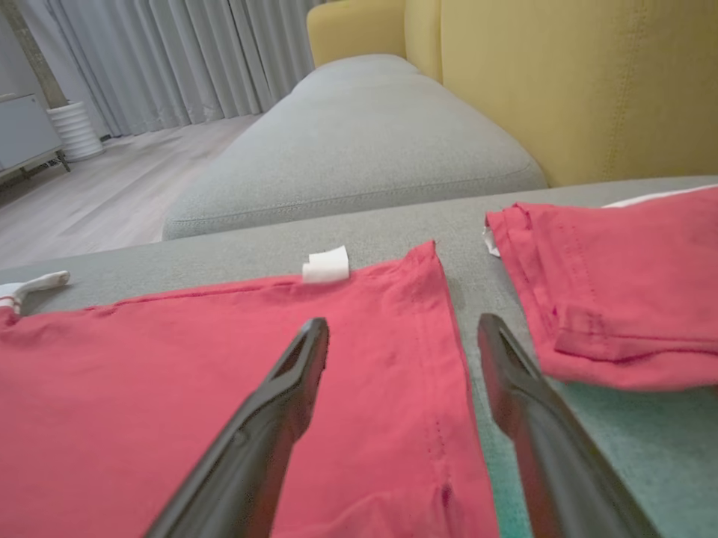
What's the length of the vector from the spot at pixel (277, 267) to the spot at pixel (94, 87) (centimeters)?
410.3
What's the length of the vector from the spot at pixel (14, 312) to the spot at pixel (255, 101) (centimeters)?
359.8
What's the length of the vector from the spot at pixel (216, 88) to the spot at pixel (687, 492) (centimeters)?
389.2
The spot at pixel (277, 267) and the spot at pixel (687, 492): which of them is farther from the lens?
spot at pixel (277, 267)
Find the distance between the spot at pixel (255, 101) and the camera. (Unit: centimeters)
345.0
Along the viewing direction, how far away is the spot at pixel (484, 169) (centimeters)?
48.4
